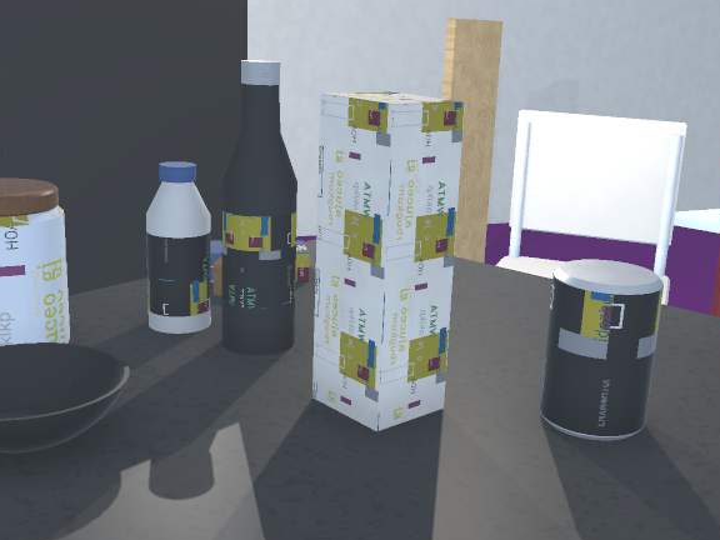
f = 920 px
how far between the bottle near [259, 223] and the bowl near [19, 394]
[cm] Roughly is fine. The distance is about 21 cm.
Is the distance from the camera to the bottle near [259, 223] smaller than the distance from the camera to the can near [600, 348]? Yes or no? no
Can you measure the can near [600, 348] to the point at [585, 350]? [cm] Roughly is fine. That's roughly 1 cm.
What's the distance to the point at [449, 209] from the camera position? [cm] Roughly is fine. Somewhere near 61 cm.
